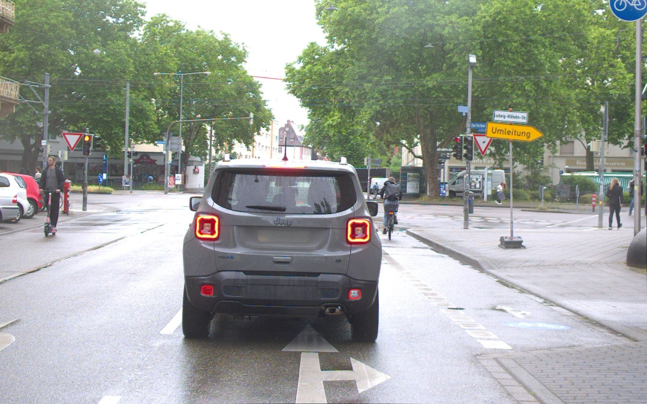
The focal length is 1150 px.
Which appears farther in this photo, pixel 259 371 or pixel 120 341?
pixel 120 341

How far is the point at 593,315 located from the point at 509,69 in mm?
66524

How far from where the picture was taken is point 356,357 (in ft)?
32.3

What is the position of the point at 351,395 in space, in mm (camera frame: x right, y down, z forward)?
(215, 1395, 8206)

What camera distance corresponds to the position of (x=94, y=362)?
30.6 feet

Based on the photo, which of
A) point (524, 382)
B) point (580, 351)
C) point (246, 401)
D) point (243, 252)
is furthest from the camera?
point (580, 351)

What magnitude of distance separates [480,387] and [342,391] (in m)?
1.06

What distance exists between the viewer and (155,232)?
100 feet

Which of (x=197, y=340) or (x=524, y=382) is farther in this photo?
(x=197, y=340)

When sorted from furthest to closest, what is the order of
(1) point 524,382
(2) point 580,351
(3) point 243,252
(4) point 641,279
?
1. (4) point 641,279
2. (2) point 580,351
3. (3) point 243,252
4. (1) point 524,382

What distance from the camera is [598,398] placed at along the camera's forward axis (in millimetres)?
8244

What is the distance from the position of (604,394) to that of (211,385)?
113 inches

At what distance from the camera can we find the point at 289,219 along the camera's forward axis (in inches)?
389

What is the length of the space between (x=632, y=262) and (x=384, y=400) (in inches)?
536

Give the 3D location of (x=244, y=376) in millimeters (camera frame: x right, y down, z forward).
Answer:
(-582, 1355, 8797)

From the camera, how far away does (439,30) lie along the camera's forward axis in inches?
3109

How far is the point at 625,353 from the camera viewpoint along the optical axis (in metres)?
10.4

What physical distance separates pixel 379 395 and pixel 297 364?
149cm

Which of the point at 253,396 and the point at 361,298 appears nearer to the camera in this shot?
the point at 253,396

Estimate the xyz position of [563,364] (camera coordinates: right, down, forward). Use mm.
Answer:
(2030, 1387, 9667)

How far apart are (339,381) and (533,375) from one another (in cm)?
161

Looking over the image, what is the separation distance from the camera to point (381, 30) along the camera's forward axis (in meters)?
79.8

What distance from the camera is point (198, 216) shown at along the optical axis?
10.0m
